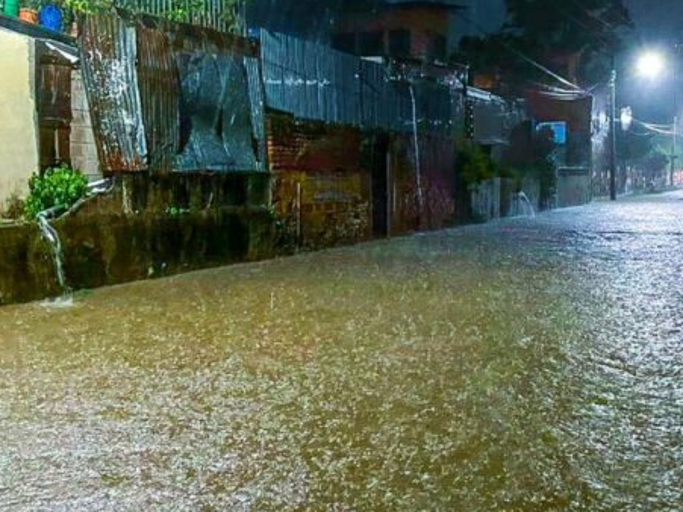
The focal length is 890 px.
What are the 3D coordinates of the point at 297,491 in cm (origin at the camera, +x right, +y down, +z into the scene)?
(-18, 98, 379)

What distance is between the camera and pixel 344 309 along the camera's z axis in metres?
8.72

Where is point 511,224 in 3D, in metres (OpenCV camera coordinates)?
(4.51, -0.83, 23.51)

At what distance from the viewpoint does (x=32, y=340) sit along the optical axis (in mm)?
7535

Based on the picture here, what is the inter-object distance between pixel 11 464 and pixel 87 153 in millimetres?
8643

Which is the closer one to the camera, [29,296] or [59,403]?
[59,403]

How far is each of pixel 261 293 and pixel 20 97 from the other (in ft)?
13.6

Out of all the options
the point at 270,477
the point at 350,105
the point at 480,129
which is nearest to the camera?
the point at 270,477

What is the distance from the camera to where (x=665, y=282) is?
10.2 metres

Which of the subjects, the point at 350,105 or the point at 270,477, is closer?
the point at 270,477

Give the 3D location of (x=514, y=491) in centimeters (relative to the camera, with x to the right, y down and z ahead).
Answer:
(71, 97, 365)

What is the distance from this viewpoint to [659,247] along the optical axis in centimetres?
1478

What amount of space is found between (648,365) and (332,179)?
462 inches

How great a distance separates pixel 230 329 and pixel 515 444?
3.92m

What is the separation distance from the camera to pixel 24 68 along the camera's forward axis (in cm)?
1161

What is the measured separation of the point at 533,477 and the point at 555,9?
51.8 meters

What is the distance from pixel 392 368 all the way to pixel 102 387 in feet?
6.06

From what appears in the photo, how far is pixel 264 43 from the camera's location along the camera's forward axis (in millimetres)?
15631

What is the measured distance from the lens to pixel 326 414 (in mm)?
4953

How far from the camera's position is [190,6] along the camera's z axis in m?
14.4

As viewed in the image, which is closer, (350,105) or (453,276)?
(453,276)

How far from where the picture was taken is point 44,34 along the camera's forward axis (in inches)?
470

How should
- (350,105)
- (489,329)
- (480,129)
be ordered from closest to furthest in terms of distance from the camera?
1. (489,329)
2. (350,105)
3. (480,129)
